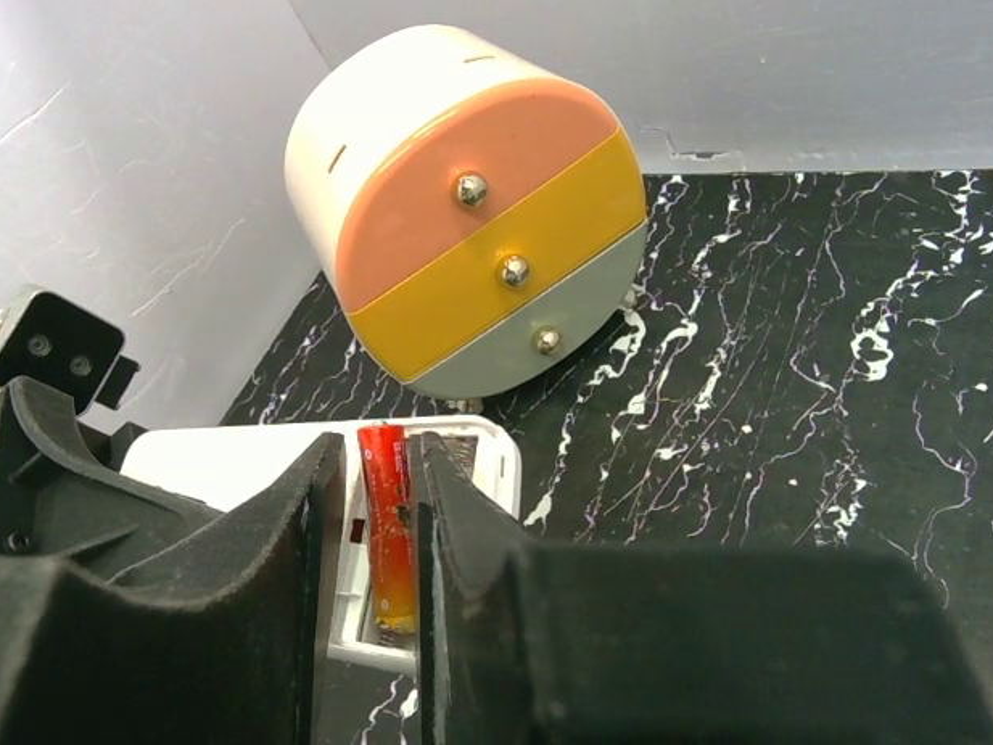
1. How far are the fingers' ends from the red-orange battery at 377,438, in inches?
0.1
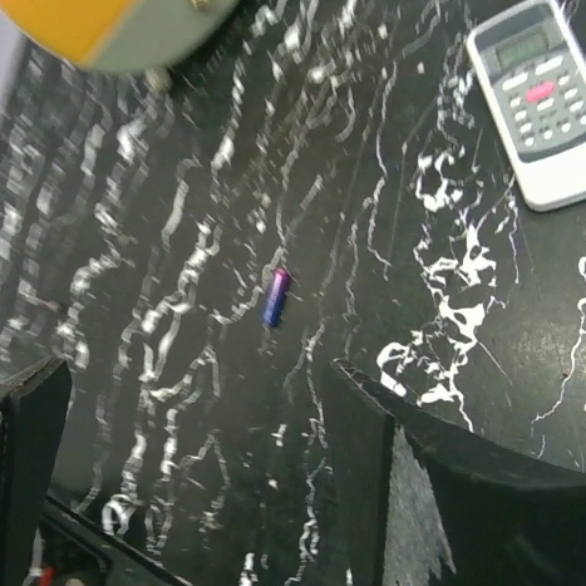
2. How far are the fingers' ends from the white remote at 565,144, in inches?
11.2
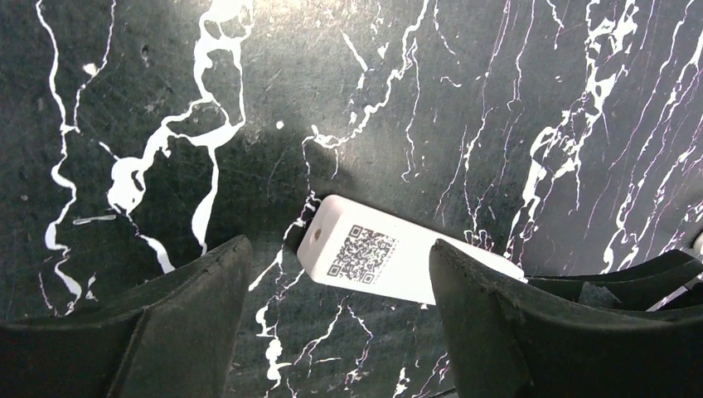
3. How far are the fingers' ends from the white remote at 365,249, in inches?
0.5
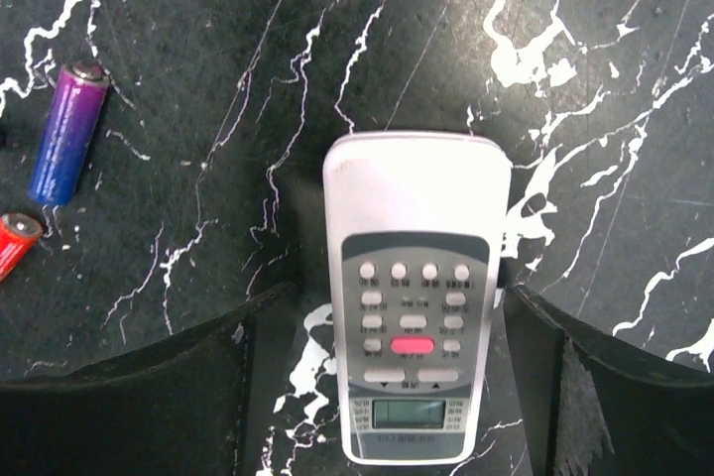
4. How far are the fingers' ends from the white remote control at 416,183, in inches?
1.7
